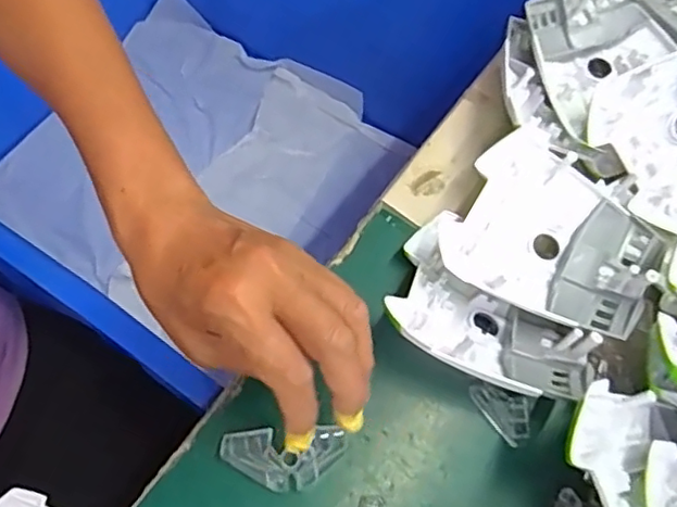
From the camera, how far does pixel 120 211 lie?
1.002ft

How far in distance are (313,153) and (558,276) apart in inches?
20.66

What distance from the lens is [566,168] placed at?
368 millimetres

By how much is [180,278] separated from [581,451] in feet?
0.652

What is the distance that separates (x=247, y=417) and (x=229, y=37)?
69.4 cm

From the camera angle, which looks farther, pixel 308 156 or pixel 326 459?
pixel 308 156

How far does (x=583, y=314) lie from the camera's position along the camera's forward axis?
349 millimetres

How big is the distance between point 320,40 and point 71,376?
0.544 meters

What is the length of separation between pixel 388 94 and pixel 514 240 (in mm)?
502

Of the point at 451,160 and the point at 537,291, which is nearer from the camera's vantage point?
the point at 537,291

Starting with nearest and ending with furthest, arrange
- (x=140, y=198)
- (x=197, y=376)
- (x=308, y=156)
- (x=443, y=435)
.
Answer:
(x=140, y=198) → (x=443, y=435) → (x=197, y=376) → (x=308, y=156)

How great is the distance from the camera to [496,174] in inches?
14.52

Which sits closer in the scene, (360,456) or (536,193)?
(360,456)

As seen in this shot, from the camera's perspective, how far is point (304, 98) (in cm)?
86.4

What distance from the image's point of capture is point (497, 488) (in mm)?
335

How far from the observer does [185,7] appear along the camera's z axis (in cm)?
87.7

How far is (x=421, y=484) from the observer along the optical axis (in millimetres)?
329

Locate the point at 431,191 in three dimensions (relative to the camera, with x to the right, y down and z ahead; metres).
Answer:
(0.057, -0.039, 0.395)

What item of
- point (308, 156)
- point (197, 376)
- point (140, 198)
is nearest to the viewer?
point (140, 198)

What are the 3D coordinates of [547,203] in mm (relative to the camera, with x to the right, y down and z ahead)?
(118, -29, 368)

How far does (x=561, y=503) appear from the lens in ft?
1.069

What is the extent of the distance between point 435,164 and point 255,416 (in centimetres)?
19.1

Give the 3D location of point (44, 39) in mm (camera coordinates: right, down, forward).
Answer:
(-157, -114, 323)
